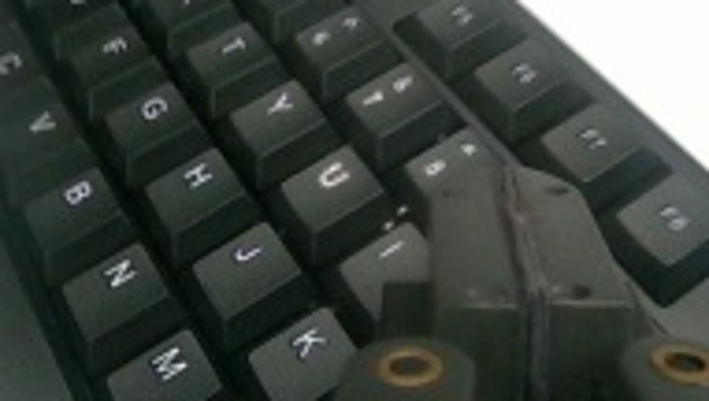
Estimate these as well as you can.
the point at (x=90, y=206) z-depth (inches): 5.6
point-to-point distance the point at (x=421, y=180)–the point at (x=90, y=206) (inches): 2.2
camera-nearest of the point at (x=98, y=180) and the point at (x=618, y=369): point at (x=618, y=369)
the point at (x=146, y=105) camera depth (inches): 6.0
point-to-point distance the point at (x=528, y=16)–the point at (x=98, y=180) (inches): 3.4
